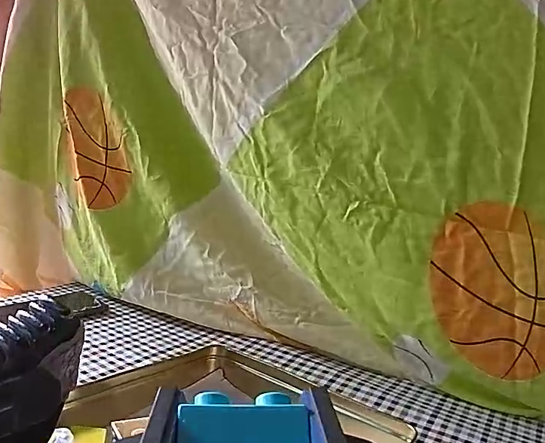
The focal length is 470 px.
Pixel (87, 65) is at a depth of 574 mm.
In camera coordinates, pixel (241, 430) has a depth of 98 mm.
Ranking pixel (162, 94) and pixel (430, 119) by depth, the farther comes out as pixel (162, 94).
